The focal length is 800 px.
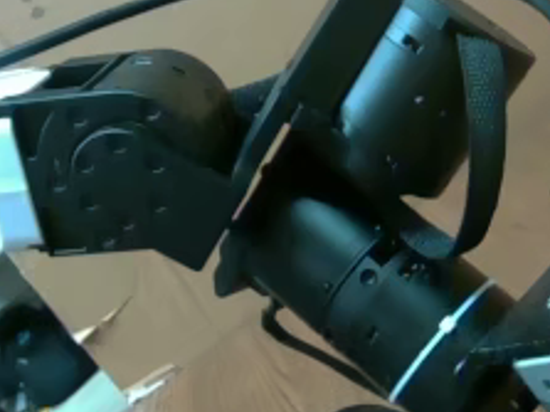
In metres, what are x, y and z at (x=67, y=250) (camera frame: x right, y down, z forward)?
(-0.073, 0.016, 0.285)

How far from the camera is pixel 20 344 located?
3.467 metres

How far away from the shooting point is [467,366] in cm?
25.6

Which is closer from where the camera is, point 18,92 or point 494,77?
point 494,77

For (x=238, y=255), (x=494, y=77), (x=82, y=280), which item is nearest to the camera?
(x=494, y=77)

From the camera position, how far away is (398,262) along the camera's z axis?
27.8cm

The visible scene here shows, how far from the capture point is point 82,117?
26.5 centimetres

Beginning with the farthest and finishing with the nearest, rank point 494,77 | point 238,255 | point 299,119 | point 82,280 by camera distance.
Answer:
point 82,280 > point 238,255 > point 299,119 > point 494,77

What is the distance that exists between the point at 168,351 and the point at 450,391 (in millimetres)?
778

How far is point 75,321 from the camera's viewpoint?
3.222ft

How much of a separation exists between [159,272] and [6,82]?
2.251ft

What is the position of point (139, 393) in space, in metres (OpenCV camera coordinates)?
(-0.173, 0.240, 1.007)

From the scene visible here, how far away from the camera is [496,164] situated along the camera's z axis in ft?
0.869

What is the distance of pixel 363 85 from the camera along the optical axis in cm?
26.6

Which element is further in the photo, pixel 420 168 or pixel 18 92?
pixel 18 92

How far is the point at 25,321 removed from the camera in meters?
3.505

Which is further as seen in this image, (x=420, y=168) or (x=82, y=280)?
(x=82, y=280)

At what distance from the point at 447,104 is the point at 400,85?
1.6 centimetres

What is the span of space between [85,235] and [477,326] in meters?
0.138

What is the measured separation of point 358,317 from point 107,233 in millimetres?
92

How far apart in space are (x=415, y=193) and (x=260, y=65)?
2.272ft

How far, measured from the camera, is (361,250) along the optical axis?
0.913 ft

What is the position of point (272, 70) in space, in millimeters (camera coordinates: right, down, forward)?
(-2, -155, 950)
